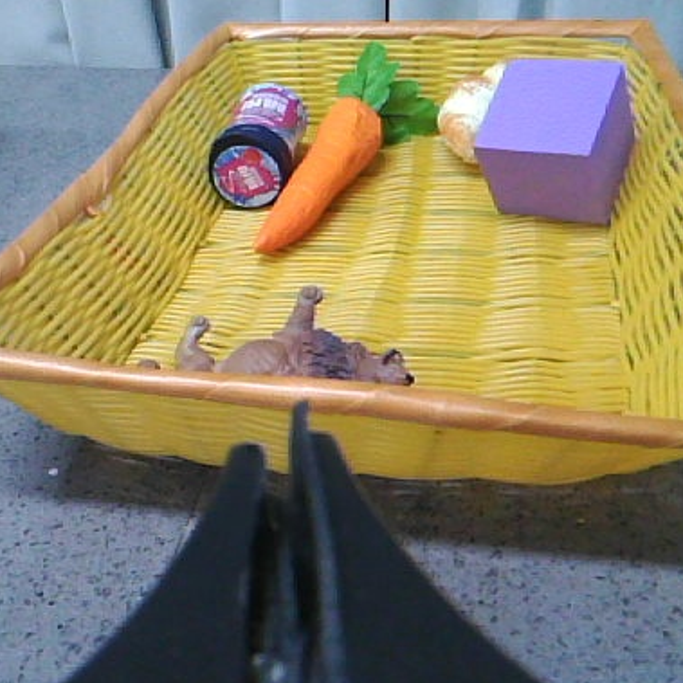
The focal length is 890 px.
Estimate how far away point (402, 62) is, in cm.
58.5
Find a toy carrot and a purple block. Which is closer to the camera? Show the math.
Toy carrot: pixel (379, 107), depth: about 54.9 cm
Purple block: pixel (555, 134), depth: about 44.0 cm
Compare the depths: 44.0 < 54.9
Closer to the camera: purple block
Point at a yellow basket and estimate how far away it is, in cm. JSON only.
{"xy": [575, 350], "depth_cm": 38.9}
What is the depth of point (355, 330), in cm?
41.2
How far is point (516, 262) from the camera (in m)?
0.45
